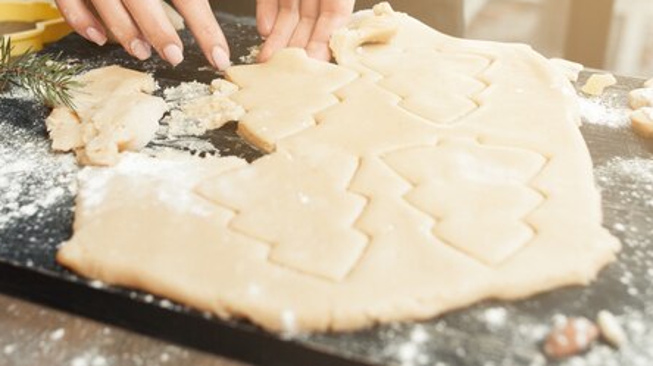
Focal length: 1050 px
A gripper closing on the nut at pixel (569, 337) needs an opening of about 17 mm.
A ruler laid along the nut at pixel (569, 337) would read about 25 mm.
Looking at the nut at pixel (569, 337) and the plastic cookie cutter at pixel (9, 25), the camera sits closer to the nut.
